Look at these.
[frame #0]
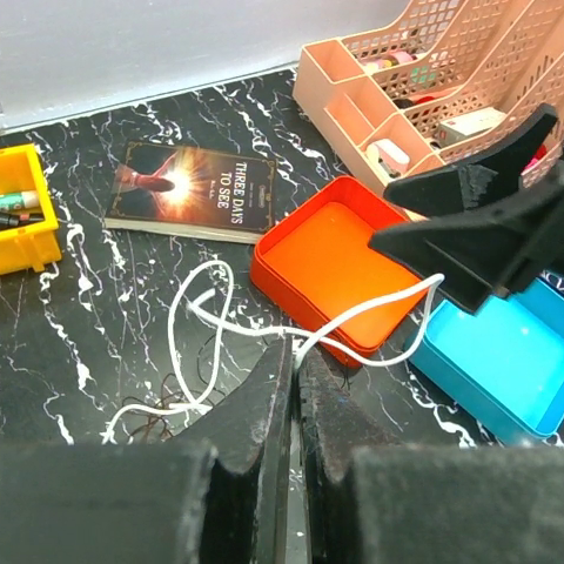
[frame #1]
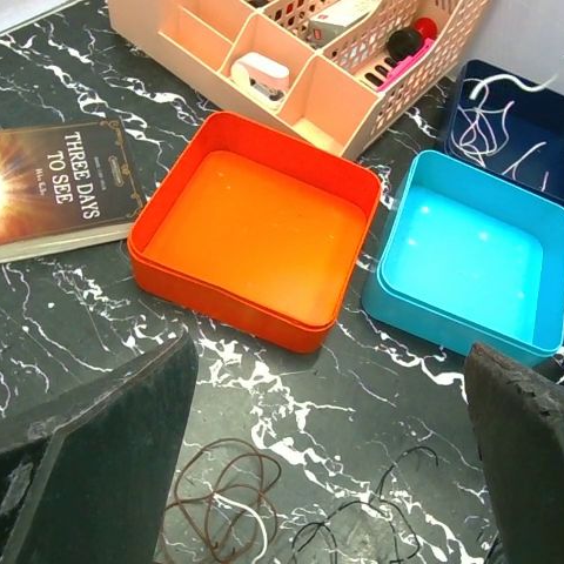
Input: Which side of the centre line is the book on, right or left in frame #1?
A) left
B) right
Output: A
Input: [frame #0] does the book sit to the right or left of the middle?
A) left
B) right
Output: A
